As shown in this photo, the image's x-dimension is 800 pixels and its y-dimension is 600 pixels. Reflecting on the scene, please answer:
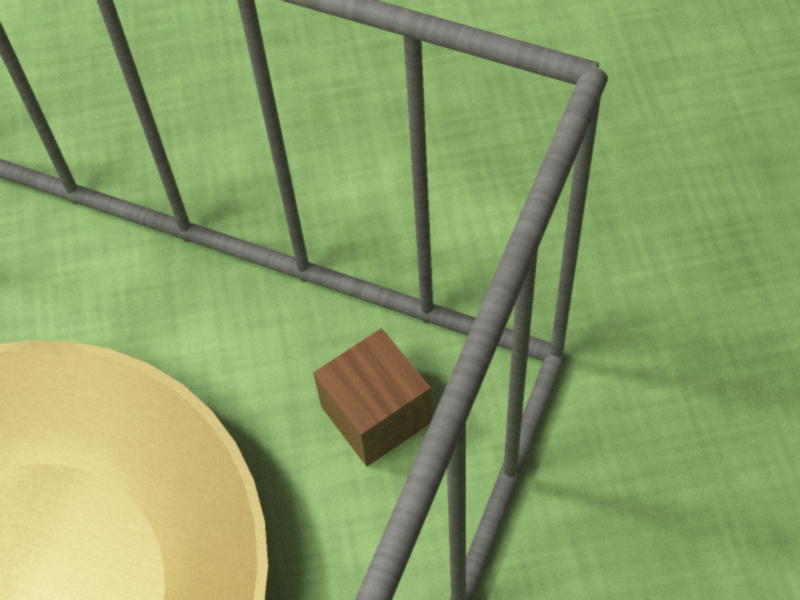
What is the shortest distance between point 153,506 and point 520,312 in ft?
0.514

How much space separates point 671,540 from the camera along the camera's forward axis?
40.0 centimetres

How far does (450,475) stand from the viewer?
291mm

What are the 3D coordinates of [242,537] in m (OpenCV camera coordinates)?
(-0.047, 0.071, 0.384)

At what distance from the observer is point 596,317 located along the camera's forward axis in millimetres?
439

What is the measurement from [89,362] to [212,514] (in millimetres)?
65

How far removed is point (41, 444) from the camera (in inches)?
16.45

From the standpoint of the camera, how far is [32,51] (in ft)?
1.669

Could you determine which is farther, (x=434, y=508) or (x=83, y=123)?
(x=83, y=123)

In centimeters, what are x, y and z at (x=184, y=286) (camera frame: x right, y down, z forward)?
(-7.6, -0.5, 45.3)

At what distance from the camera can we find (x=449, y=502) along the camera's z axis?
30.7 cm

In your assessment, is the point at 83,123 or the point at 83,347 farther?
the point at 83,123

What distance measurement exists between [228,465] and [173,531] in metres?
0.029

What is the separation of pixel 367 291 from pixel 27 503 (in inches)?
5.16

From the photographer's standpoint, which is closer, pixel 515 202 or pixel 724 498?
pixel 724 498

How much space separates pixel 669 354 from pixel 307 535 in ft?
0.442

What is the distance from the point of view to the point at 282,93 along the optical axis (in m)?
0.493

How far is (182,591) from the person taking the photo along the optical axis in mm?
391

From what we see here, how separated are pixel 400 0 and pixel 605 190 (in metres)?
0.119

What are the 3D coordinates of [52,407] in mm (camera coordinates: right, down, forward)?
(-113, 35, 417)

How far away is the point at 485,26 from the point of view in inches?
19.87
